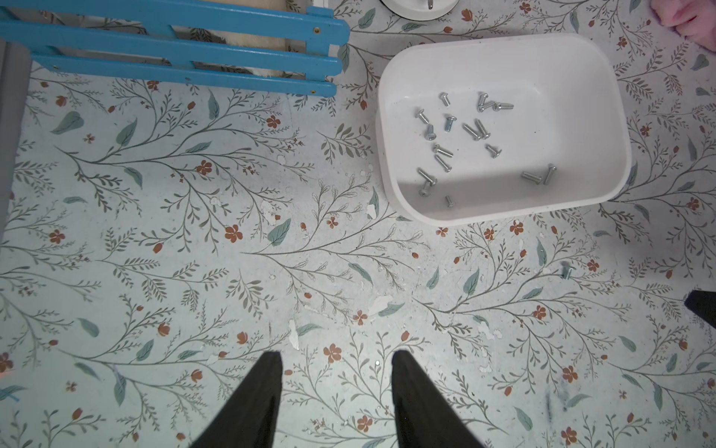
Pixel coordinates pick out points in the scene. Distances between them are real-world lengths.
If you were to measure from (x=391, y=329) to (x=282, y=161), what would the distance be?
0.706ft

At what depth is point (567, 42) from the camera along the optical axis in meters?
0.249

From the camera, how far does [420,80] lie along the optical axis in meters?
0.279

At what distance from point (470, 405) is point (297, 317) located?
215mm

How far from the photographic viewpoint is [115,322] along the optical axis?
10.18 inches

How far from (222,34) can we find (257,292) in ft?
0.761

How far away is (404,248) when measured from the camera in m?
0.289

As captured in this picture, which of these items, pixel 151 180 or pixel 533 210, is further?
pixel 151 180

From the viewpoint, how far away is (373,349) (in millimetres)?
275

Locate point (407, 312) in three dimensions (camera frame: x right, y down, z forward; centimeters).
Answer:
(7.3, 9.5, 28.2)

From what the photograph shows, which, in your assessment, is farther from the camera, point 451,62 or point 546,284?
point 546,284

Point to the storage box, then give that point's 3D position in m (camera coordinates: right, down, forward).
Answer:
[501, 43], at (0.154, -0.162, 0.242)

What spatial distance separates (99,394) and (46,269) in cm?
13.2

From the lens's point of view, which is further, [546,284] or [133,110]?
[546,284]

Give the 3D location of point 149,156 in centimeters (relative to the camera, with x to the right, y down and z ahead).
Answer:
(-21.0, -6.8, 27.4)

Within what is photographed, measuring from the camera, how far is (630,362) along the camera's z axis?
30.0 centimetres

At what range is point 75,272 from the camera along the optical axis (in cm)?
25.9

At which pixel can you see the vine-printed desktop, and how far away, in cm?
(193, 271), 26.8 cm

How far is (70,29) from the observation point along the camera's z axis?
0.214m
